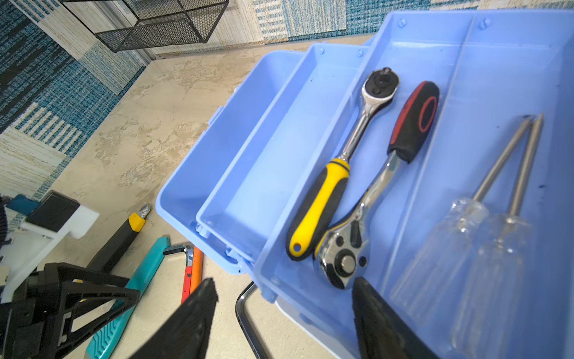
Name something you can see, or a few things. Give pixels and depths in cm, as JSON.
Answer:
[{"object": "screwdrivers", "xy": [465, 248], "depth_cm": 9.9}, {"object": "ratchets", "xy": [323, 202], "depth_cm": 12.3}]

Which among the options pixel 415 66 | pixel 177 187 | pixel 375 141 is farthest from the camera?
pixel 177 187

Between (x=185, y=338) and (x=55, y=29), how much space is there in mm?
783

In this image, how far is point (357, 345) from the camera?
0.290ft

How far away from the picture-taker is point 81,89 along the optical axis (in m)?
0.552

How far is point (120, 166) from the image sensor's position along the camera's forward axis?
16.70 inches

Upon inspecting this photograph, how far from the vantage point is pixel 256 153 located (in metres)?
0.210

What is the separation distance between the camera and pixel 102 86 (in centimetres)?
59.2

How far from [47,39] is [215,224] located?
0.688 meters

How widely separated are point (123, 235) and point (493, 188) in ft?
1.388

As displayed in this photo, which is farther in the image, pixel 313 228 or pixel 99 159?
pixel 99 159

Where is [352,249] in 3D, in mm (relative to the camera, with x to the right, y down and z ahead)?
(36, 35, 106)

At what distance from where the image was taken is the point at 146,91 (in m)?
0.549

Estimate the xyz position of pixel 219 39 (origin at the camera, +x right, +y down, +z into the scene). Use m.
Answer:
(-0.172, -0.343, 0.540)

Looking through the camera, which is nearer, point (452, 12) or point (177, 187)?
point (452, 12)

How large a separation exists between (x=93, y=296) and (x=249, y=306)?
0.539 feet

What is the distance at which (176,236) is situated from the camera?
298 millimetres

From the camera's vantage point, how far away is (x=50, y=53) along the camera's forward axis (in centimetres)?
49.3
